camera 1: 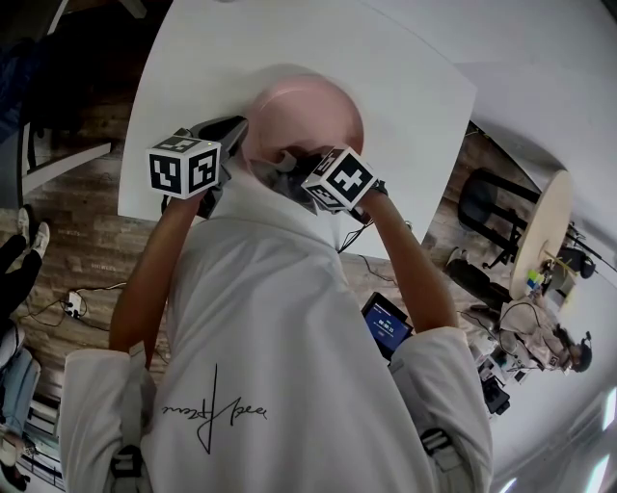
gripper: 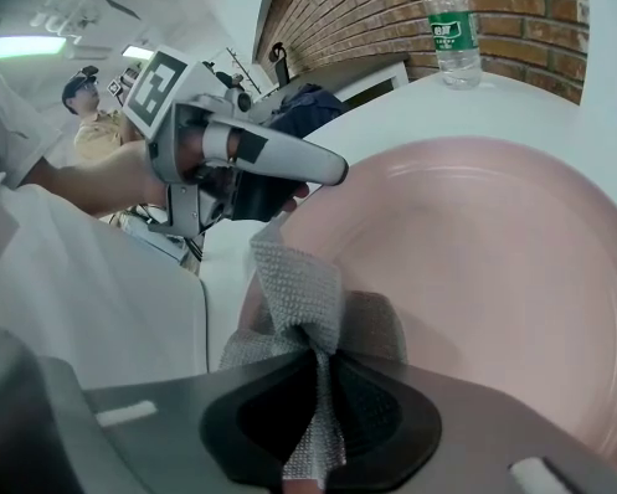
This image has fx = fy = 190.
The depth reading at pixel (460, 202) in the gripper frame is 10.8 cm.
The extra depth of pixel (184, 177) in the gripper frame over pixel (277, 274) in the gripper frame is 3.7 cm.
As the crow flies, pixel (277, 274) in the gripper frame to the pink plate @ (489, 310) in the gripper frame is 12.0 cm.
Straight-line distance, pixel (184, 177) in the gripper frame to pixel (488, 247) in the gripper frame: 21.6 cm.
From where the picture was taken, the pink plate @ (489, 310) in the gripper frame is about 7.5 cm away.
